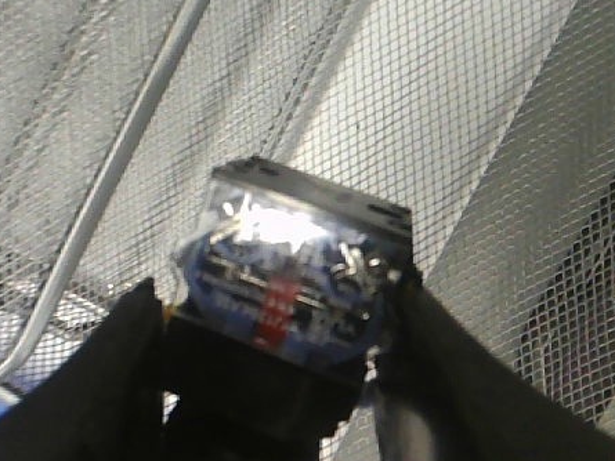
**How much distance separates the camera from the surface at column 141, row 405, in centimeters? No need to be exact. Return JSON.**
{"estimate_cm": 10}

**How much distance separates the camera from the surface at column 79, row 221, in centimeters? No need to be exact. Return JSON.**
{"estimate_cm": 20}

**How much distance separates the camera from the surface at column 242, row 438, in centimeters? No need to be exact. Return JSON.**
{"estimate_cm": 11}

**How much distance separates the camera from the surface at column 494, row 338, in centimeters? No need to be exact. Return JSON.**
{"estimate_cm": 32}

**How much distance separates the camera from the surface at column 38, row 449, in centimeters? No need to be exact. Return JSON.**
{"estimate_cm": 7}

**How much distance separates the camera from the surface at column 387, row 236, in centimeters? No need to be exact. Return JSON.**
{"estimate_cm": 11}

